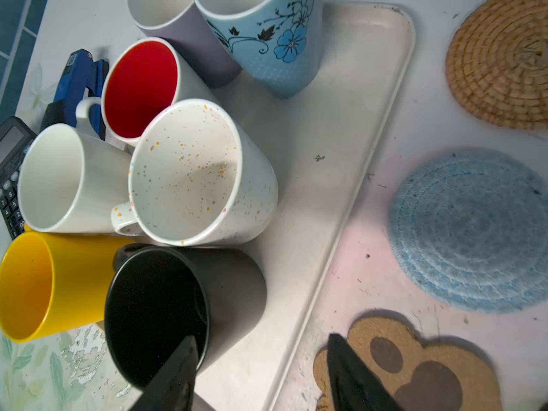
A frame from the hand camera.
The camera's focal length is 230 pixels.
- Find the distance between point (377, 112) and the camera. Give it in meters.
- approximately 0.211 meters
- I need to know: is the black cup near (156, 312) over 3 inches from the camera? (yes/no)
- yes
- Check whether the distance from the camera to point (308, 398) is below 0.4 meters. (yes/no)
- yes
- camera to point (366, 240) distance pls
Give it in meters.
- approximately 0.198 meters
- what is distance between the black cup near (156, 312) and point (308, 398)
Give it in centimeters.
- approximately 14.3 centimeters
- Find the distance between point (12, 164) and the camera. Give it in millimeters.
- approximately 330 millimeters
